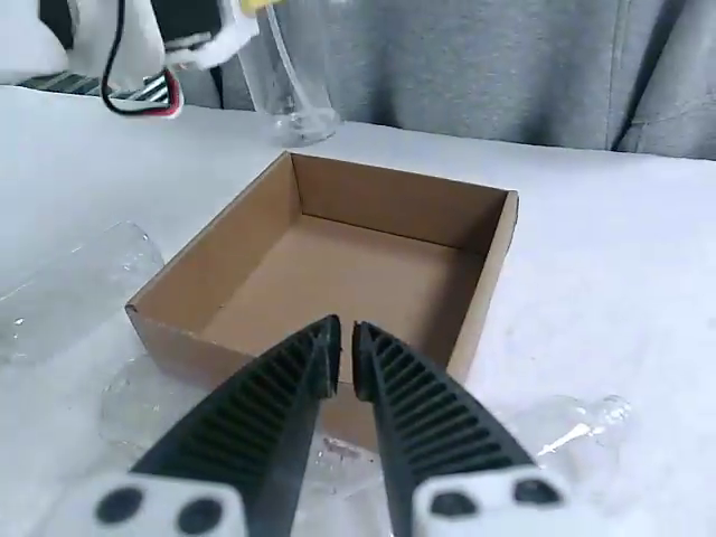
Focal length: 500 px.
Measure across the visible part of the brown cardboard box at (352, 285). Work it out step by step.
Physical size ≈ 15.3 cm
Edges: (175, 258), (487, 307)
Size in the image = √((487 - 175)² + (307 - 258)²) = 316 px
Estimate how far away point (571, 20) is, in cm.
34.9
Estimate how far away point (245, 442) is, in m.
0.09
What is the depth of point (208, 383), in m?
0.24
